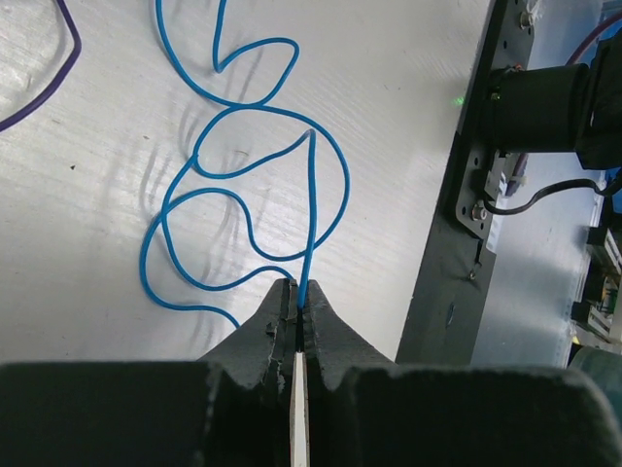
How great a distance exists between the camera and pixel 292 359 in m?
0.080

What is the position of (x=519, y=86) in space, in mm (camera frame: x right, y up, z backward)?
(154, 109, -314)

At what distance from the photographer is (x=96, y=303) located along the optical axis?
5.51 inches

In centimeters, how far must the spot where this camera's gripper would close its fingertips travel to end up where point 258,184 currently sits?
5.7

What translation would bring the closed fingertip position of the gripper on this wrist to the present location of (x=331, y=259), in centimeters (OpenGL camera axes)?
(1.6, 0.5, -7.9)

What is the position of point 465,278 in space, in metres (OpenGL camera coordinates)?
(0.130, -0.038, -0.359)

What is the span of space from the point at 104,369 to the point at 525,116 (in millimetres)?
340

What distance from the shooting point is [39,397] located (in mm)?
30

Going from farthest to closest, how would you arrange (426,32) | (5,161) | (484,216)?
(484,216), (426,32), (5,161)

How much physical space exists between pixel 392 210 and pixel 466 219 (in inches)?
3.89

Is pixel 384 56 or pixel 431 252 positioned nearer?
pixel 384 56

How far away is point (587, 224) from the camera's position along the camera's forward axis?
0.683m

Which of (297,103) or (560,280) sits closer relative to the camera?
(297,103)

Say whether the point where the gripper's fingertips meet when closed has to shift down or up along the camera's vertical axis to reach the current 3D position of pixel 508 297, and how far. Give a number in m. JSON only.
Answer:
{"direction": "down", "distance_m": 0.048}

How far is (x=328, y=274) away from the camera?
227 mm

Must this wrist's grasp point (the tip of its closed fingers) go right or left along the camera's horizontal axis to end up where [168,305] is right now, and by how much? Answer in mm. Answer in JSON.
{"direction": "left", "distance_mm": 50}

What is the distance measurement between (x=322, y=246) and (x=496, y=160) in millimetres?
203

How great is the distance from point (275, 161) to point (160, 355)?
9.4 centimetres

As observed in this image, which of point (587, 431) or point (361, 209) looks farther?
point (361, 209)

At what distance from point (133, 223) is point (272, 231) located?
6.6cm

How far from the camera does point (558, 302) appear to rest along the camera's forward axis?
0.606m

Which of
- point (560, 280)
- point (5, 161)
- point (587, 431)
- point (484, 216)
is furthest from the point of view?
point (560, 280)

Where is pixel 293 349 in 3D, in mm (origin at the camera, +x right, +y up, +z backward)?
(-4, -24, -85)

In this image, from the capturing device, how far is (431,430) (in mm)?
29

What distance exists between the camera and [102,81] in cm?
13.3

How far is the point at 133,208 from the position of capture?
0.145 m

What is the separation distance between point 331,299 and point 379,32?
14.9 centimetres
